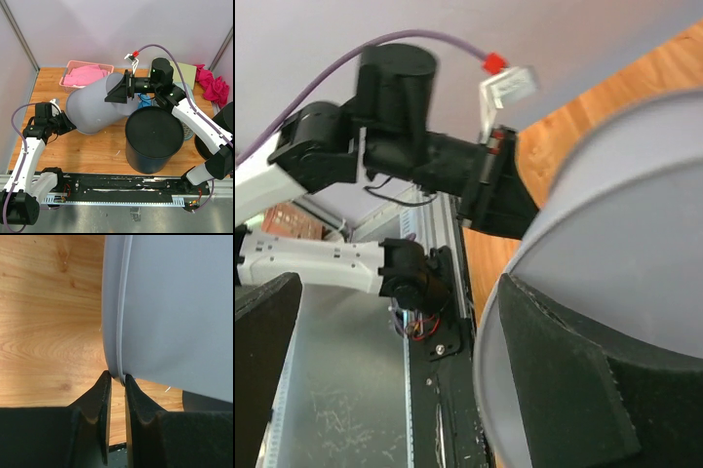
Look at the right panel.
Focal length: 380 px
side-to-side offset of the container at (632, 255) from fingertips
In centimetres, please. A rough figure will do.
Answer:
Seen from the wrist camera, the container at (632, 255) is offset from the fingertips by 8 centimetres right.
